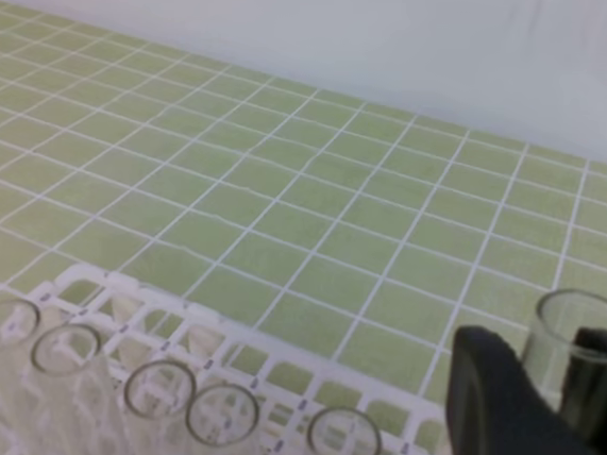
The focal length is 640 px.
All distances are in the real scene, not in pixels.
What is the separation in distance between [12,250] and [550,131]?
42.1 cm

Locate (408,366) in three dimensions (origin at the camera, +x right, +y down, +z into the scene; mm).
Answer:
(56, 74, 346)

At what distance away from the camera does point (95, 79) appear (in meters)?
0.60

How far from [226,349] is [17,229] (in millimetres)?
172

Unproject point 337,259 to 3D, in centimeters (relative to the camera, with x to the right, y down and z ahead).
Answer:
(2.2, 2.1, 41.4)

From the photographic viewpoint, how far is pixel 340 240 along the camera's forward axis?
1.412 feet

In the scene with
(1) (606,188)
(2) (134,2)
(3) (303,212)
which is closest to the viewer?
(3) (303,212)

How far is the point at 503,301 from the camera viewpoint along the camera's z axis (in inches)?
15.54

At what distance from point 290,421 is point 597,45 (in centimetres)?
37.0

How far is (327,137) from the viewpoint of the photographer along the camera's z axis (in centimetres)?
54.4

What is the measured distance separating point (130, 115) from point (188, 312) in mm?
253

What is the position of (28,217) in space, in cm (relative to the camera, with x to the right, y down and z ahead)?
(-18.2, -0.7, 42.5)

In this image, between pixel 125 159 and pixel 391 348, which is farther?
pixel 125 159

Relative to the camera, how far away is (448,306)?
387 millimetres

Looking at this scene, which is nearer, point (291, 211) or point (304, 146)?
point (291, 211)

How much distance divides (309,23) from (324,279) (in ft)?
0.97

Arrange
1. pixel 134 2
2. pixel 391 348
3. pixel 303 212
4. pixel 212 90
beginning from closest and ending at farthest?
1. pixel 391 348
2. pixel 303 212
3. pixel 212 90
4. pixel 134 2

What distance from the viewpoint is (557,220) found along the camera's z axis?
468 mm

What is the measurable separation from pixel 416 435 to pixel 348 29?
0.39 meters

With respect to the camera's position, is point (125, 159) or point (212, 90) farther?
point (212, 90)

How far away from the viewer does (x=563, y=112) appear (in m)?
0.53

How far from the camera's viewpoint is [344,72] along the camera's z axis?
605 millimetres

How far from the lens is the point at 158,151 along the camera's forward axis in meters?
0.51
